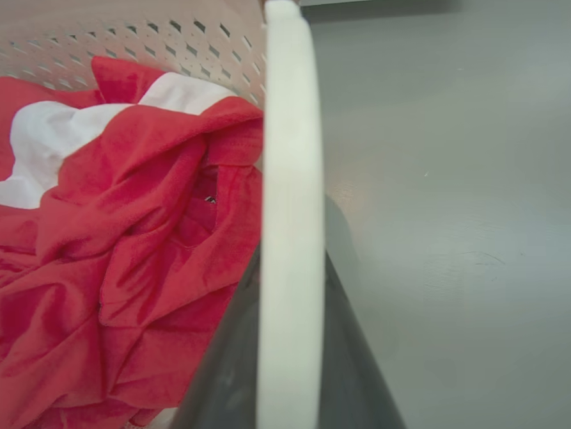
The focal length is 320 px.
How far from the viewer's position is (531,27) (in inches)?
10.51

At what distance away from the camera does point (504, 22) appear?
27.3cm

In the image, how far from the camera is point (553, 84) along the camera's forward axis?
10.05 inches

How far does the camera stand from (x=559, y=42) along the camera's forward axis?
259 mm

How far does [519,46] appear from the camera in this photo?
10.51 inches

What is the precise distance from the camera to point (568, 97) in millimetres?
250
